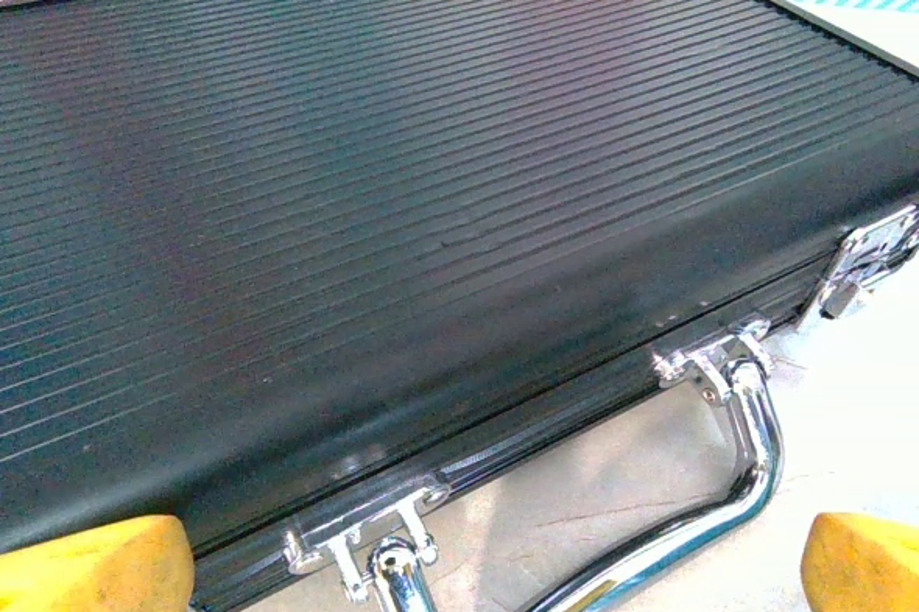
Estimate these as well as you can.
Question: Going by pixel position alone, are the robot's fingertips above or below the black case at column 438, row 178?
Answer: below

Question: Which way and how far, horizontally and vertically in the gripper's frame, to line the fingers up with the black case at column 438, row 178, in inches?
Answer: left 0.5 inches / up 1.5 inches

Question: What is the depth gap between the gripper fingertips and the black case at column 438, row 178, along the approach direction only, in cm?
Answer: 7.6 centimeters

